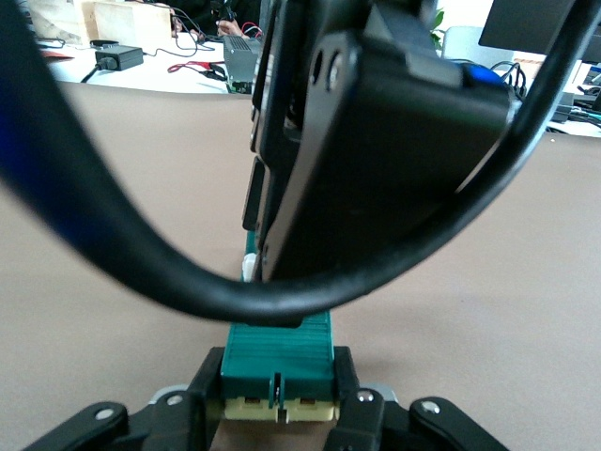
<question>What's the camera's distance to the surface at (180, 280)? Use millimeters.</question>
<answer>62 mm.</answer>
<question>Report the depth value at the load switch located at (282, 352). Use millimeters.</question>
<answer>139 mm.</answer>
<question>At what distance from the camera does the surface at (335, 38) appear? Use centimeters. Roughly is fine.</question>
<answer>8 cm.</answer>
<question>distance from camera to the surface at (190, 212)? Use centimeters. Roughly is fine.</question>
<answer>27 cm.</answer>
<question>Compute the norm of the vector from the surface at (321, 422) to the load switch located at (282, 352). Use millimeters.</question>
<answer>38 mm.</answer>
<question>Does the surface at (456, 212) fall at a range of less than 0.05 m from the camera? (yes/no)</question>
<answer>No.</answer>
